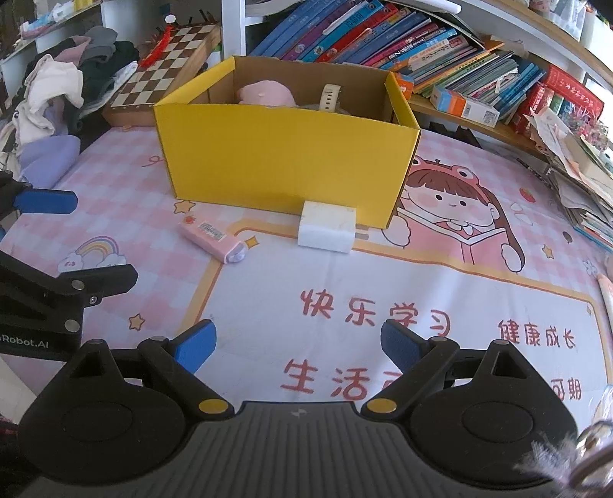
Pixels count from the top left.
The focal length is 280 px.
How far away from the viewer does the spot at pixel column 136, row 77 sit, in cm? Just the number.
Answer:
42.0
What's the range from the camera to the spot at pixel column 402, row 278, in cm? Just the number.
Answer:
25.3
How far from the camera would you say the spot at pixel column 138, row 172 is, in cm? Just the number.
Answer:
34.2
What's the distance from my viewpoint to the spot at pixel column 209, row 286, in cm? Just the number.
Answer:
23.8
